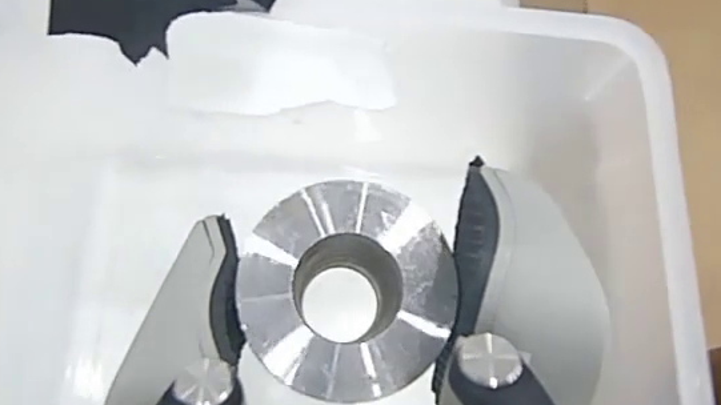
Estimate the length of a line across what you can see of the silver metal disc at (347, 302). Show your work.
Actual size ~ 4.0 cm
Opposite edges: (347, 179), (347, 403)
Size in the image = 403 - 179 = 224 px
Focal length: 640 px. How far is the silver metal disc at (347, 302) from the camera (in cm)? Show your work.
Depth = focal length * actual size / size in the image = 640 * 4.0 / 224 = 11.4 cm
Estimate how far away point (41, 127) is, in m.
0.217
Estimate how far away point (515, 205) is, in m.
0.110
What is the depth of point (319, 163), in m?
0.265
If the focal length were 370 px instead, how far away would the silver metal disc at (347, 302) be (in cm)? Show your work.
Depth = focal length * actual size / size in the image = 370 * 4.0 / 224 = 6.6 cm
